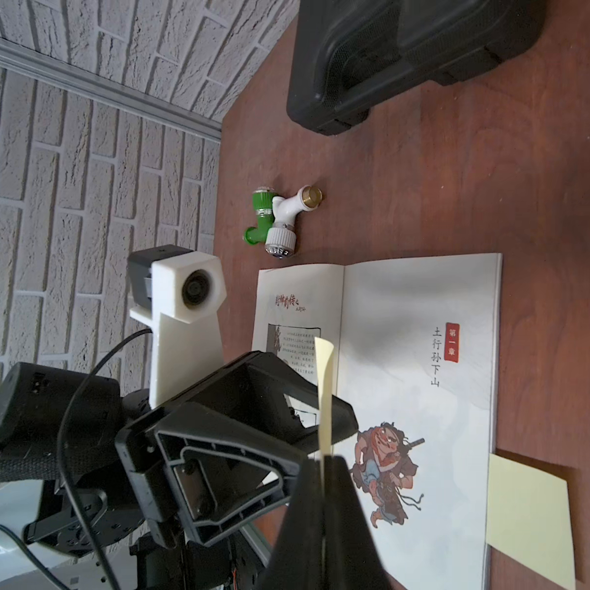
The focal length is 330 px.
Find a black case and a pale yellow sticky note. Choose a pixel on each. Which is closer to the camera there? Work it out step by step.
Black case: pixel (369, 45), depth ~ 28.0 cm
Pale yellow sticky note: pixel (526, 507), depth ~ 19.2 cm
Compare the depths: 19.2 < 28.0
Closer: pale yellow sticky note
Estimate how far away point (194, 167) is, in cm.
81.9
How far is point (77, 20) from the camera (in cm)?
56.8
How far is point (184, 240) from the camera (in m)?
0.800
